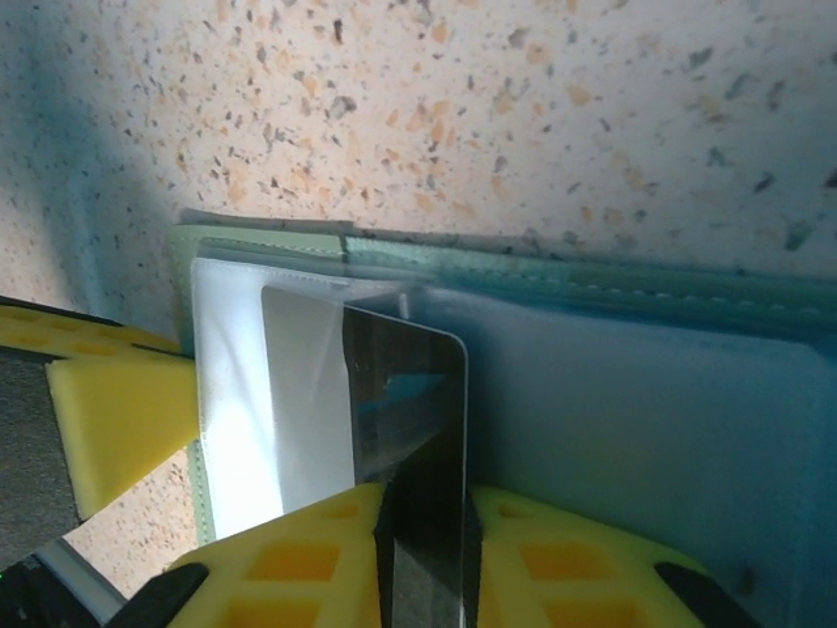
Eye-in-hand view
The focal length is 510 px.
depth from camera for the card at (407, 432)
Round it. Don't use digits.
Nine centimetres
